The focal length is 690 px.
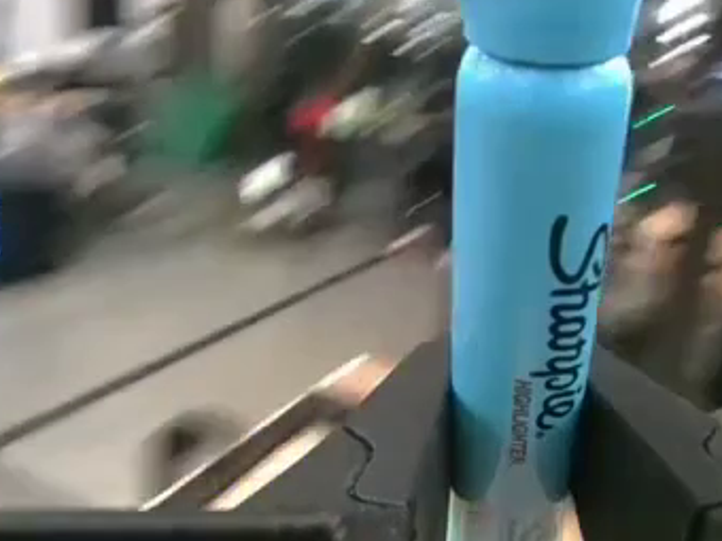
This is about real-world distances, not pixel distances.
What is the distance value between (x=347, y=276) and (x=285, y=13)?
71.48 inches

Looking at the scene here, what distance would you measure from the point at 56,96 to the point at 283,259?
5.068 feet

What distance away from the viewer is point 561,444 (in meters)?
0.083

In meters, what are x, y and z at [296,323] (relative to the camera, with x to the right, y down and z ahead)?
(-0.305, 0.259, 3.448)

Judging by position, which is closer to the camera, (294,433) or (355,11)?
(294,433)

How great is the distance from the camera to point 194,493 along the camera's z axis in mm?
647

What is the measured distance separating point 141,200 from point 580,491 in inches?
194.75

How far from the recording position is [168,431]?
726mm

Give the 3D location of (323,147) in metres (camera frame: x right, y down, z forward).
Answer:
(-0.234, -0.823, 4.643)

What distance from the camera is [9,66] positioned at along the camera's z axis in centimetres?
394.6

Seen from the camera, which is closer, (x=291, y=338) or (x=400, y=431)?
(x=400, y=431)

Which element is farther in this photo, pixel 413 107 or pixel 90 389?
pixel 413 107

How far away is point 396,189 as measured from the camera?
14.983 feet

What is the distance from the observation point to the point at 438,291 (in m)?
4.106

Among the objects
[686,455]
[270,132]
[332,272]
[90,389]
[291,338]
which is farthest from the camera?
[270,132]

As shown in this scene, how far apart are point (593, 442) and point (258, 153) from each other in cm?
481.0

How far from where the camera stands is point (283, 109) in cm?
469.4

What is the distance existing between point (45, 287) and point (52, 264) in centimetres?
19.9

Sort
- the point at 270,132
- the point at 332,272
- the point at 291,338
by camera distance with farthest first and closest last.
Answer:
the point at 270,132 → the point at 332,272 → the point at 291,338

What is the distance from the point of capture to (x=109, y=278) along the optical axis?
3.824 meters

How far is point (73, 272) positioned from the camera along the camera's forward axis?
12.609ft

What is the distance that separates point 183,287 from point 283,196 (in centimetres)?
114.7

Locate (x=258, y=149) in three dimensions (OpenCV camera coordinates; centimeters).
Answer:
(-68.0, -82.1, 476.4)
